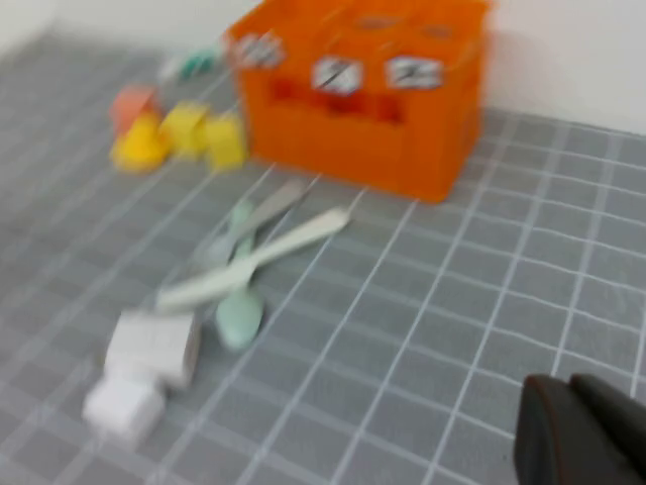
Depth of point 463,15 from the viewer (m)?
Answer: About 0.509 m
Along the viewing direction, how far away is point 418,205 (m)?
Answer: About 0.520 m
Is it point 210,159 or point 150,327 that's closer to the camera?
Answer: Point 150,327
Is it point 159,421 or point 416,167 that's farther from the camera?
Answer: Point 416,167
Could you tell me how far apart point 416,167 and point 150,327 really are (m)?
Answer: About 0.240 m
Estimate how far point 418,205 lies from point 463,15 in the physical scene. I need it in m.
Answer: About 0.160 m
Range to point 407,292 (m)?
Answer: About 0.455 m
